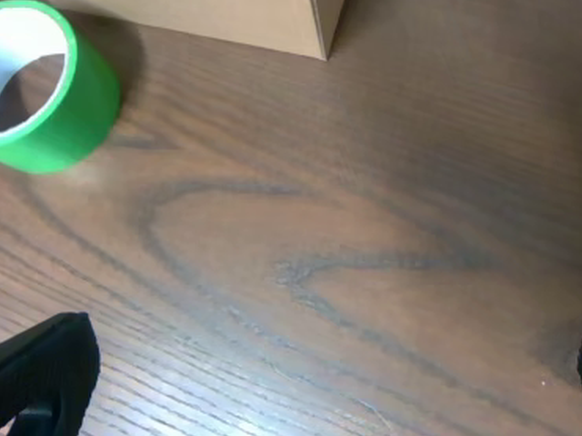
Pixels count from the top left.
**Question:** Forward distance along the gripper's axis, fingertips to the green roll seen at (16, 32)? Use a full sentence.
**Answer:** The approach depth from the fingertips to the green roll seen at (16, 32) is about 23.4 cm.

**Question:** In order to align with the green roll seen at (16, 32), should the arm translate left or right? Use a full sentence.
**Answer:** Measured against the claw, the green roll seen at (16, 32) lies left.

